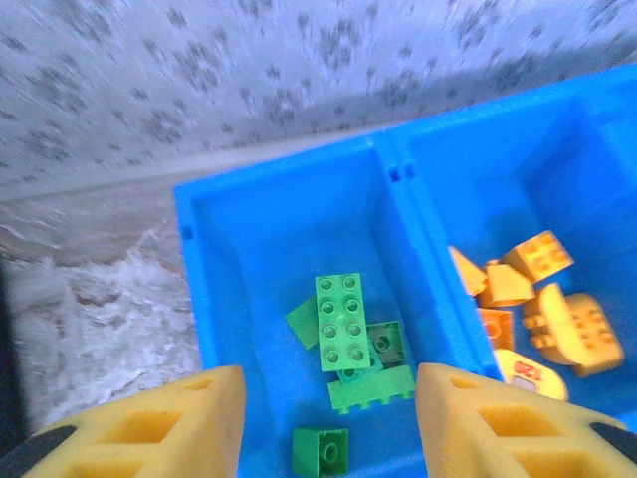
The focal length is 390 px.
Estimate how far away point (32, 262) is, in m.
0.38
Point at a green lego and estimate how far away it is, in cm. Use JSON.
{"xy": [319, 450], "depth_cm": 28.4}
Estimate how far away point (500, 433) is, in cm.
7.0
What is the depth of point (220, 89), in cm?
34.3
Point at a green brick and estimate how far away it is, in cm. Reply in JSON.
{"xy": [392, 382], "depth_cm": 28.9}
